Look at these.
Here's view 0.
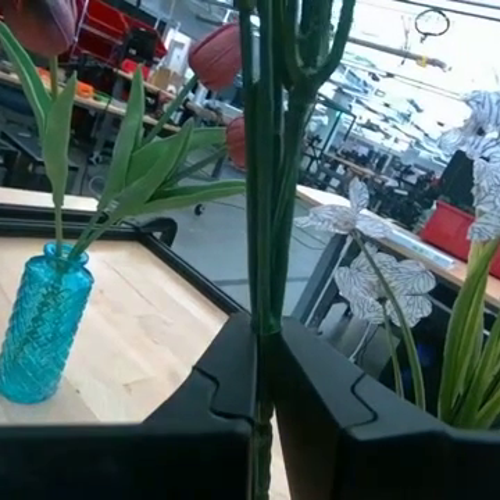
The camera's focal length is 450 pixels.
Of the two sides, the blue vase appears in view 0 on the left.
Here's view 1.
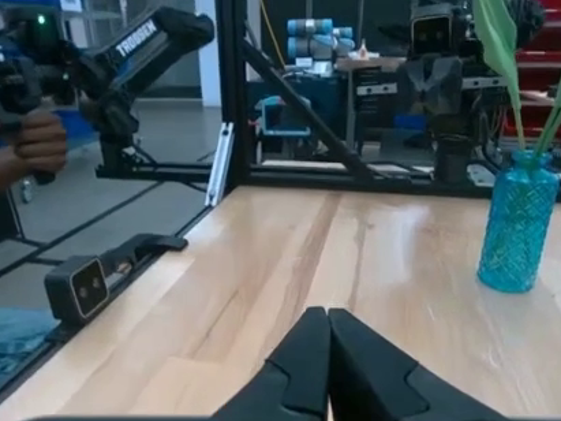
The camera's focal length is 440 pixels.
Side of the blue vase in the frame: right.
